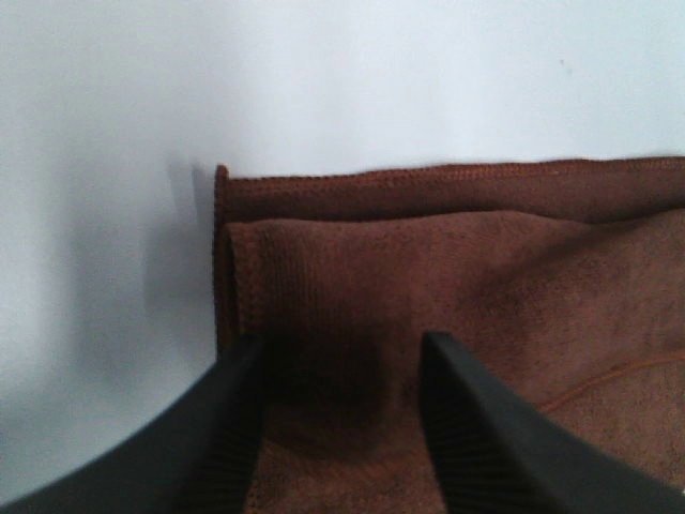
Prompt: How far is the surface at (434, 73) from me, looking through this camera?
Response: Approximately 18.8 cm

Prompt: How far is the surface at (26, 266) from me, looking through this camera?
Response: Approximately 13.3 cm

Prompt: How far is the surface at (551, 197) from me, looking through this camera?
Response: Approximately 20.4 cm

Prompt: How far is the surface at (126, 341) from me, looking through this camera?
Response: Approximately 14.2 cm

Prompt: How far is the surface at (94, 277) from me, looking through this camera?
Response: Approximately 13.9 cm

